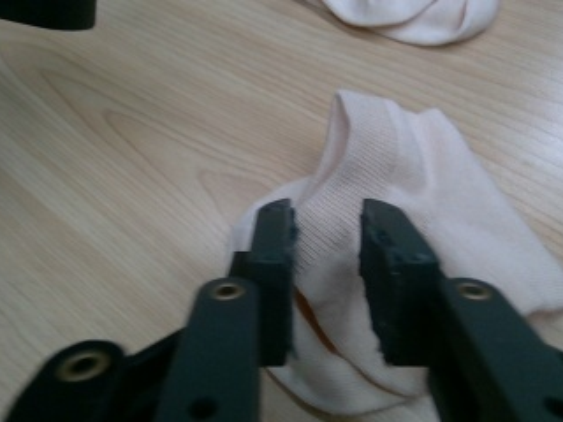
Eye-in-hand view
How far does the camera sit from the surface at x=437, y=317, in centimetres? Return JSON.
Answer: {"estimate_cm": 7.0}
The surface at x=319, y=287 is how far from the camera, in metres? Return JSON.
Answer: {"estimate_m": 0.098}
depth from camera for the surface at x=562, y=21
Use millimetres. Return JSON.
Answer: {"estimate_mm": 196}
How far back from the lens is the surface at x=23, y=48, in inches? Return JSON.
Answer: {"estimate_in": 8.0}
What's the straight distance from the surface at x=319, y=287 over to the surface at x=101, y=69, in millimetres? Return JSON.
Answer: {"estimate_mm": 163}
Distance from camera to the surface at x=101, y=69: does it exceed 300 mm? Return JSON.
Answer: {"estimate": false}
